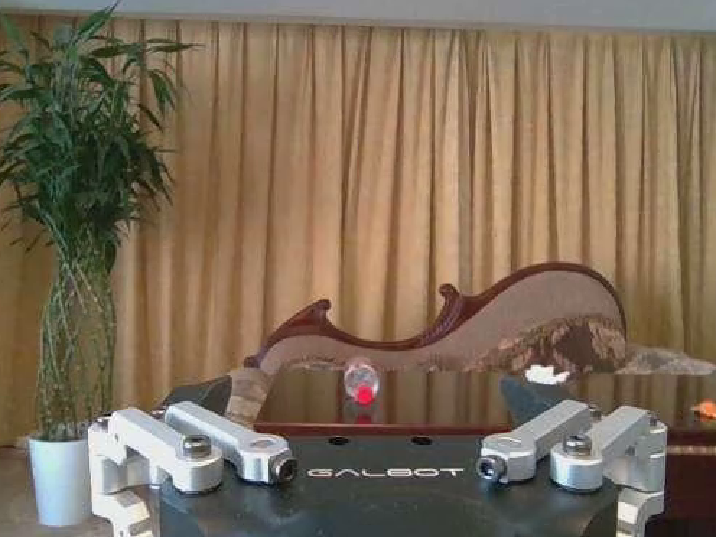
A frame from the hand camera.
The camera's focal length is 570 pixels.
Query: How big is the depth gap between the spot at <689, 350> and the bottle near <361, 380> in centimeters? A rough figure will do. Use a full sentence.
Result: The range offset of the spot at <689, 350> beyond the bottle near <361, 380> is 207 centimeters.
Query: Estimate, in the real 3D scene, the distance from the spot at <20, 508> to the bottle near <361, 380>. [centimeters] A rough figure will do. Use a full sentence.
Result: The bottle near <361, 380> lies at a distance from the spot at <20, 508> of about 211 centimeters.
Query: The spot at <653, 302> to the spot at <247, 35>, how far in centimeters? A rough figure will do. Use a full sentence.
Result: The spot at <247, 35> lies at a distance from the spot at <653, 302> of about 269 centimeters.
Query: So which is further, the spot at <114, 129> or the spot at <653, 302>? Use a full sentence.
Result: In this photo, of the spot at <114, 129> and the spot at <653, 302>, the more distant one is the spot at <653, 302>.
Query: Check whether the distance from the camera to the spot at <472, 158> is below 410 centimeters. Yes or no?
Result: Yes.
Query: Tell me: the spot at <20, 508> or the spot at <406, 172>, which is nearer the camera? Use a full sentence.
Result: Depth-wise, of the spot at <20, 508> and the spot at <406, 172>, the nearer is the spot at <20, 508>.
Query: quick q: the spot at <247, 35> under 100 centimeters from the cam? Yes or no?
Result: No.
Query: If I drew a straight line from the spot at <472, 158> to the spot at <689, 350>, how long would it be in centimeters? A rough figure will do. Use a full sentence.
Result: The Euclidean distance from the spot at <472, 158> to the spot at <689, 350> measures 158 centimeters.
